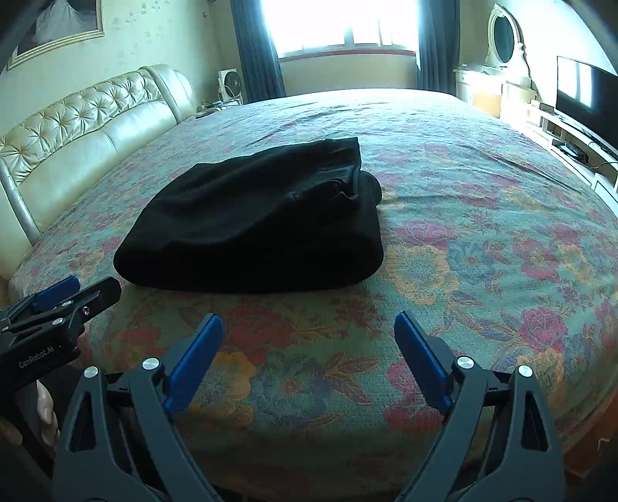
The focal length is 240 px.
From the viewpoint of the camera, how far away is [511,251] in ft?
0.678

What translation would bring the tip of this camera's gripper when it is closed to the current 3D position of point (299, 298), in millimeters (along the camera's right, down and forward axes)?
(-10, 7, 81)

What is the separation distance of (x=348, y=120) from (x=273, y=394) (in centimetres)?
73.6

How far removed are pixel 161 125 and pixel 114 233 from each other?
1.298 metres

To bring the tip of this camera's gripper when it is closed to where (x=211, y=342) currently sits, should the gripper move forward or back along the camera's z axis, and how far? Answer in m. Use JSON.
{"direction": "back", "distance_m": 0.030}

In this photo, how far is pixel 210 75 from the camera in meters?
2.165

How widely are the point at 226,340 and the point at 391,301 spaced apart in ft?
0.480

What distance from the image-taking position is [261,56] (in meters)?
2.192

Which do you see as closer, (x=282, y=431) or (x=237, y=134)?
(x=282, y=431)

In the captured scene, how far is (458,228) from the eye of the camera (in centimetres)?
24.8

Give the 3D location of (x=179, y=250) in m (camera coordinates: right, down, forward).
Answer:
(-0.126, 0.001, 0.205)

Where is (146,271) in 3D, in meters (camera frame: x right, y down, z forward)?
(-0.186, 0.025, 0.224)

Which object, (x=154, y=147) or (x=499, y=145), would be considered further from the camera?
(x=154, y=147)

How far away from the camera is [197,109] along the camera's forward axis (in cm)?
173.5

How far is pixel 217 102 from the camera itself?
1.821 metres

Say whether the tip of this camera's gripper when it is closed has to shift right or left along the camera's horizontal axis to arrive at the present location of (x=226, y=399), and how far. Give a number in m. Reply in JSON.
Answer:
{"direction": "left", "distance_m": 0.064}

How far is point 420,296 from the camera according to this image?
0.630ft

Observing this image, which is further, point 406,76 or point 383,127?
point 406,76

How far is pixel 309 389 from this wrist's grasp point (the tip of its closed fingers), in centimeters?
6.8

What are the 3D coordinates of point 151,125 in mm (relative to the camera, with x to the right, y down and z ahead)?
(-1013, -799, 1124)

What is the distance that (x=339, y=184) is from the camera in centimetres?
19.5

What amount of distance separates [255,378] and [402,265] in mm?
168

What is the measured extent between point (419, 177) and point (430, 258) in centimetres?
18.1

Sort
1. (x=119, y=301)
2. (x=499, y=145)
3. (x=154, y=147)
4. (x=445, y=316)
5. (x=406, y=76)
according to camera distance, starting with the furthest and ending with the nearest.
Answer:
(x=406, y=76), (x=154, y=147), (x=499, y=145), (x=119, y=301), (x=445, y=316)

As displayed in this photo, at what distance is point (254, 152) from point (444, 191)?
430mm

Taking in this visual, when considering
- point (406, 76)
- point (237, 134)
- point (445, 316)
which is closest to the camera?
point (445, 316)

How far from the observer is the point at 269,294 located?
0.711ft
